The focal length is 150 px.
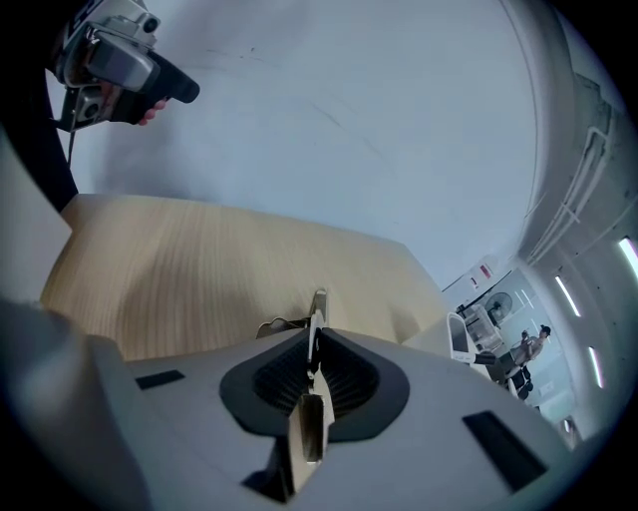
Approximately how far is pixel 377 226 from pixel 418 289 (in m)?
0.34

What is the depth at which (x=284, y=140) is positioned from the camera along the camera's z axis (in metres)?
0.34

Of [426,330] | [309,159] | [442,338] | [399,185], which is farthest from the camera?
[399,185]

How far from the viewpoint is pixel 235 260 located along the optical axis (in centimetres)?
16.6

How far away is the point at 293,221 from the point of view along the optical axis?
0.30 meters

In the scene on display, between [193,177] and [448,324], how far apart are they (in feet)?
2.17

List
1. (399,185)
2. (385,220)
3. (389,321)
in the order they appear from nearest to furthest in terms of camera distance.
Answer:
(389,321) → (399,185) → (385,220)

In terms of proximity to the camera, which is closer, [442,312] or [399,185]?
[442,312]

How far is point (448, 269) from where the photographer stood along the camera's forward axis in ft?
4.23

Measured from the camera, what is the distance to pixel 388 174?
0.47m

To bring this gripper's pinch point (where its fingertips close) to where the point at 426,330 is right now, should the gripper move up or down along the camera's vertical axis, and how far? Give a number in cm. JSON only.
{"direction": "down", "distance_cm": 5.9}

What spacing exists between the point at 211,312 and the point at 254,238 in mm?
121

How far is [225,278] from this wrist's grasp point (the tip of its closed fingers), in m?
0.10

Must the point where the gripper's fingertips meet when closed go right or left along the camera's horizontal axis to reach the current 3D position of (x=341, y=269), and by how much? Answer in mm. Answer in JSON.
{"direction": "right", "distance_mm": 49}

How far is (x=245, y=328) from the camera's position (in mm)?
122

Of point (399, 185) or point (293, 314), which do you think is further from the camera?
point (399, 185)

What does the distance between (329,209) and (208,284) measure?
18.64 inches

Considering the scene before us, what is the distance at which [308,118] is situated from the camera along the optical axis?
315mm

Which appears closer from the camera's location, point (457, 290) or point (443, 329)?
point (443, 329)

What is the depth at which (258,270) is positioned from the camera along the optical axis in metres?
0.17

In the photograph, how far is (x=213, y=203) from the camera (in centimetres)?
41.9

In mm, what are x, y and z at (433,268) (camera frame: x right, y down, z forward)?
(1023, 137, 1149)

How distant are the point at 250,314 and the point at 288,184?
41.2 cm

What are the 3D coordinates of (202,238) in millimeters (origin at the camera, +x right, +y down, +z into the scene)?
(-143, -19, 159)

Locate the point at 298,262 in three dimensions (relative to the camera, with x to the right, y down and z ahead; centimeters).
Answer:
(-2.9, 1.4, 22.2)

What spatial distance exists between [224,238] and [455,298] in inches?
103.75

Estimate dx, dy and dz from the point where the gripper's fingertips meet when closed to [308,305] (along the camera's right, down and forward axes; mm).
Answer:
(-5, 11, 71)
